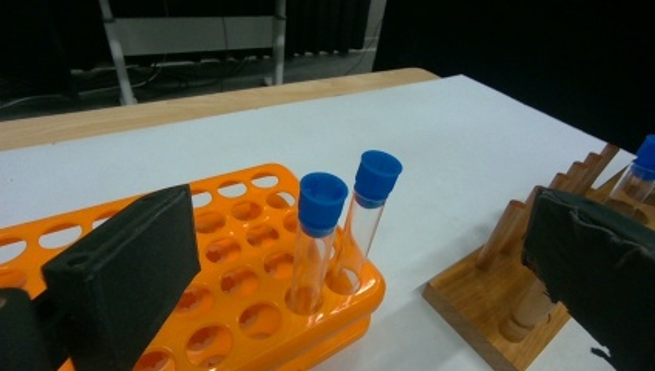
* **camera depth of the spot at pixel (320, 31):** 93 inches
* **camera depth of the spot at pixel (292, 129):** 15 inches
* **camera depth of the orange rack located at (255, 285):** 6 inches
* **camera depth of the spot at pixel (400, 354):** 8 inches
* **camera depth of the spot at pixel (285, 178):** 9 inches
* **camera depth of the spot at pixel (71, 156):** 11 inches
